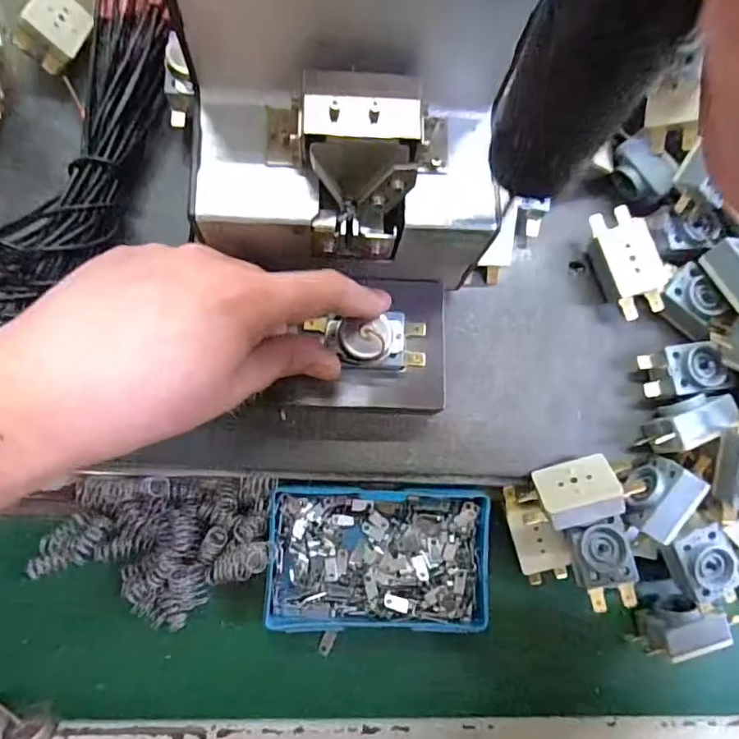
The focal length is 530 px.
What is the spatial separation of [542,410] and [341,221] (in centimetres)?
15.3

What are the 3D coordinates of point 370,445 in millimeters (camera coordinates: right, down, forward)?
(1, 41, 286)

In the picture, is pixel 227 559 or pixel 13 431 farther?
pixel 227 559

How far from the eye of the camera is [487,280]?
30.6 centimetres

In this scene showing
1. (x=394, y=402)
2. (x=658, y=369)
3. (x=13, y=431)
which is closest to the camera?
(x=13, y=431)

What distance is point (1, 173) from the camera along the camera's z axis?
296 millimetres

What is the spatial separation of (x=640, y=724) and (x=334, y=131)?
0.343 metres

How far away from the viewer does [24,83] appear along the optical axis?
293 mm

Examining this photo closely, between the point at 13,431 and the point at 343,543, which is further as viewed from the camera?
the point at 343,543

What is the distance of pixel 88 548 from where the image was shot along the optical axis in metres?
0.280

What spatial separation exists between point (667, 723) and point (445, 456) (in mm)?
196

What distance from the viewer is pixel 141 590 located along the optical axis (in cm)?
27.4

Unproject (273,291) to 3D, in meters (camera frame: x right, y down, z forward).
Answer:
(-0.036, -0.029, 0.201)

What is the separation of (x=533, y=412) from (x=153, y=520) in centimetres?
21.0

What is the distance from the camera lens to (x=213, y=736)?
27.5cm

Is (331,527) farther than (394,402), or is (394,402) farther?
(331,527)

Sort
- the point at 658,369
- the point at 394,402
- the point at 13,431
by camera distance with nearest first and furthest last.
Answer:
the point at 13,431, the point at 394,402, the point at 658,369

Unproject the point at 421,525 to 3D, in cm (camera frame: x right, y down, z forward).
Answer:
(2.9, 8.6, 29.7)

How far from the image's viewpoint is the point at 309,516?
290 millimetres

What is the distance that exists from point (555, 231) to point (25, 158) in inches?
12.05

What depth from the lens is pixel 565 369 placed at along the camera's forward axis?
0.979 feet

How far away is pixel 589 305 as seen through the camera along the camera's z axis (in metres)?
0.306

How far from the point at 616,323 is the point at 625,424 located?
57 mm
